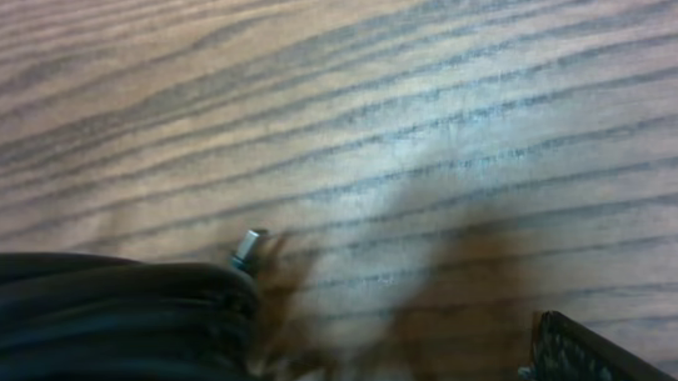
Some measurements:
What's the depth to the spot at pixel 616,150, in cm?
approx. 9.6 cm

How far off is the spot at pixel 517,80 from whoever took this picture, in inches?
approx. 4.1 in

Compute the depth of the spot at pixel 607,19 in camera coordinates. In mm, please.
approx. 98 mm

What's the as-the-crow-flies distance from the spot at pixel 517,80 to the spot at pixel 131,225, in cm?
approx. 12.1 cm

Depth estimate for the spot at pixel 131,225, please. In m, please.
approx. 0.130 m

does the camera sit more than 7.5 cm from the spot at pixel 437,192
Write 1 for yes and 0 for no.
1

